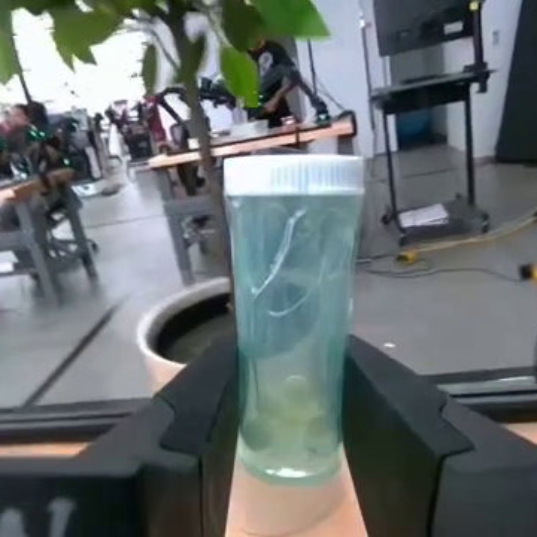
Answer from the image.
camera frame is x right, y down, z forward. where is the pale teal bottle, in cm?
0.8, -1.3, 8.0
